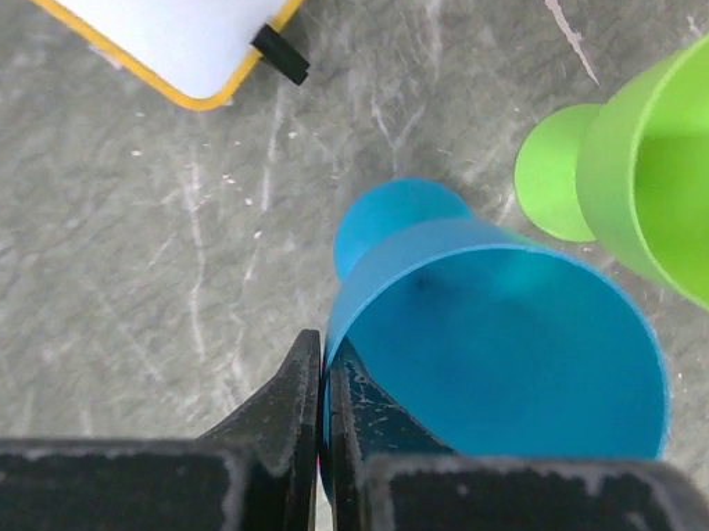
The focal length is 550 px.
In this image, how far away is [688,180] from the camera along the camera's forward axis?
22.8cm

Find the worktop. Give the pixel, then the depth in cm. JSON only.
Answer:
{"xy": [56, 286], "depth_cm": 34.1}

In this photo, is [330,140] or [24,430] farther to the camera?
[24,430]

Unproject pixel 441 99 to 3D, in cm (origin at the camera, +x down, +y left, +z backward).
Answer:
(-9.2, -4.8, -30.4)

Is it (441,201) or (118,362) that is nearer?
(441,201)

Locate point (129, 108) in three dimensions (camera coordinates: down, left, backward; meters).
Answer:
(-0.093, 0.134, -0.319)

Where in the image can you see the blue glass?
[500, 357]

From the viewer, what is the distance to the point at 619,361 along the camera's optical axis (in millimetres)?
139

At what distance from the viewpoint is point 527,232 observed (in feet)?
1.027

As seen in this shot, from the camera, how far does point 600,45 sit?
29.4cm

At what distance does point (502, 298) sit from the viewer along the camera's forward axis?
183 millimetres

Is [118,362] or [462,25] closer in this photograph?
[462,25]

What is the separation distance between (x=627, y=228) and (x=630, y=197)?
1.1cm

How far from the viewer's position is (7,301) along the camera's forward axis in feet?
1.132

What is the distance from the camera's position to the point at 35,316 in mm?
345

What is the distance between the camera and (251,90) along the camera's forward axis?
1.022 feet

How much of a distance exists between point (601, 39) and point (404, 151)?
0.118 meters

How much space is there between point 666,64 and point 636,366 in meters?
0.082

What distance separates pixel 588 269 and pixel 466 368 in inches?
2.66

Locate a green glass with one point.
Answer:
[694,176]
